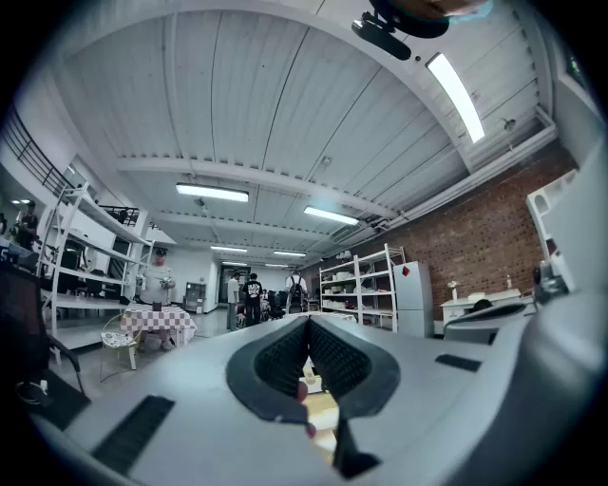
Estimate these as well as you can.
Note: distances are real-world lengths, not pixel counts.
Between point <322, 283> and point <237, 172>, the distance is 4.439 m.
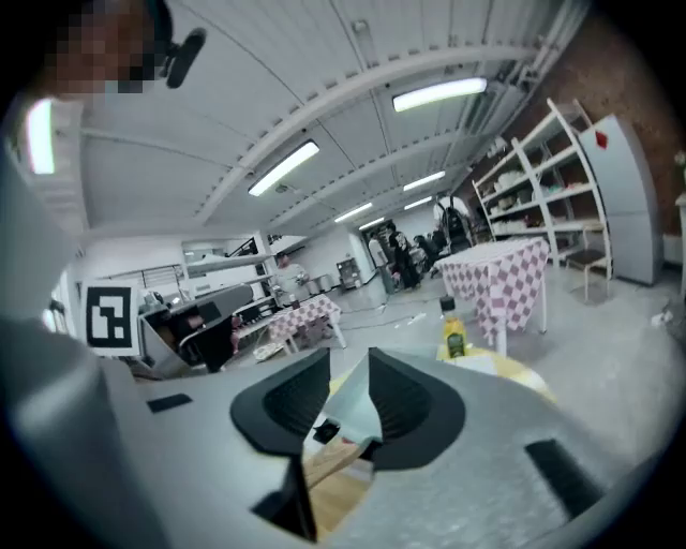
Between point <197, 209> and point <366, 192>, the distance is 4.107 m.
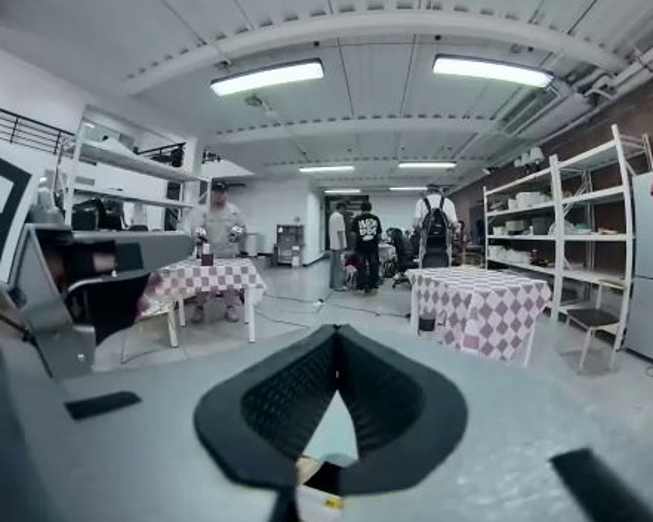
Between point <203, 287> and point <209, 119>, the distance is 2.900 m.
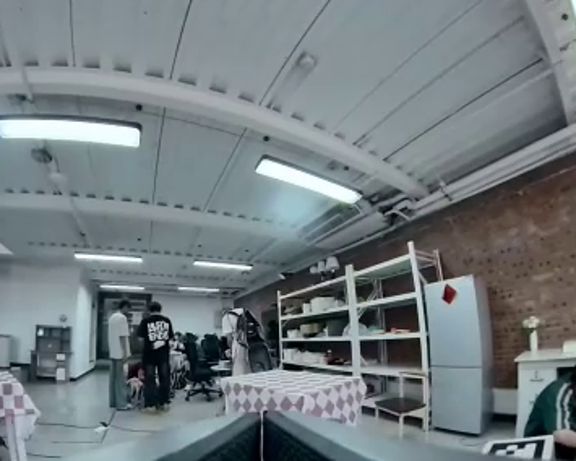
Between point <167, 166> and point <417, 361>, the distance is 3.964 m.
